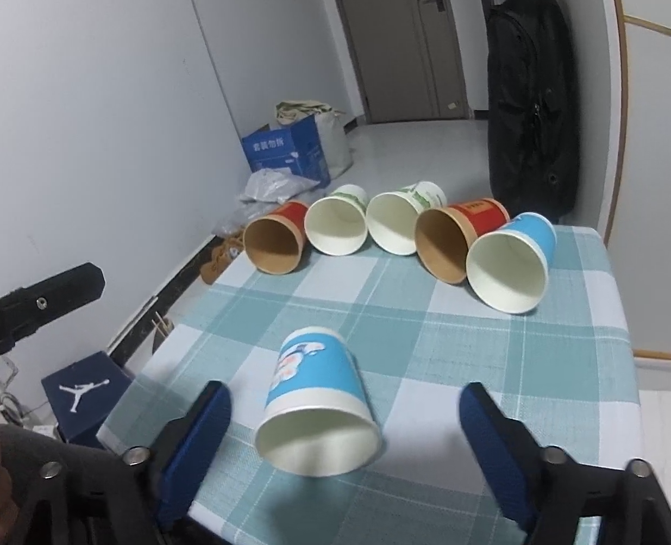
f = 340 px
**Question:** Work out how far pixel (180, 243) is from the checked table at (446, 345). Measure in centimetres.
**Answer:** Pixel (180, 243) and the checked table at (446, 345) are 123.3 cm apart.

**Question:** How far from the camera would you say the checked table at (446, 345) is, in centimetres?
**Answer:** The image puts the checked table at (446, 345) at a depth of 24.9 cm.

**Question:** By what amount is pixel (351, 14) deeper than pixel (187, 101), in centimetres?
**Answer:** Pixel (351, 14) sits deeper in the scene than pixel (187, 101), by 87.7 cm.

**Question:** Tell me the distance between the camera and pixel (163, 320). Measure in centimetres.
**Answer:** Pixel (163, 320) is at a depth of 82.0 cm.

